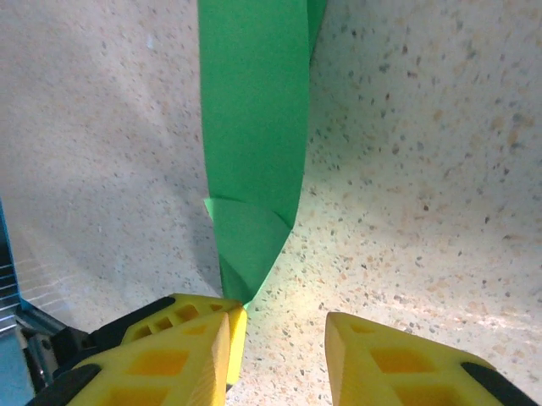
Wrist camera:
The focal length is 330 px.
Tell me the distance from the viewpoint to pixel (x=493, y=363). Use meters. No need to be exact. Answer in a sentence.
The range from the camera to pixel (x=493, y=363) is 0.13 m.
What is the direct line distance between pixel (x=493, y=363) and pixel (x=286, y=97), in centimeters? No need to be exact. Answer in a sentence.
A straight line from pixel (x=493, y=363) to pixel (x=286, y=97) would be 15 cm long.
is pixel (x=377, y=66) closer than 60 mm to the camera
no
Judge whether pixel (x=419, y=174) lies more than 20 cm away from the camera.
no
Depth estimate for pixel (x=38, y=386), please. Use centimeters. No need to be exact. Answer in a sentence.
Relative to the camera, pixel (x=38, y=386) sits at a depth of 15 cm.
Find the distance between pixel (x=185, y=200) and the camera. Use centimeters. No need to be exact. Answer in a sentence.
Pixel (x=185, y=200) appears at a camera distance of 23 cm.
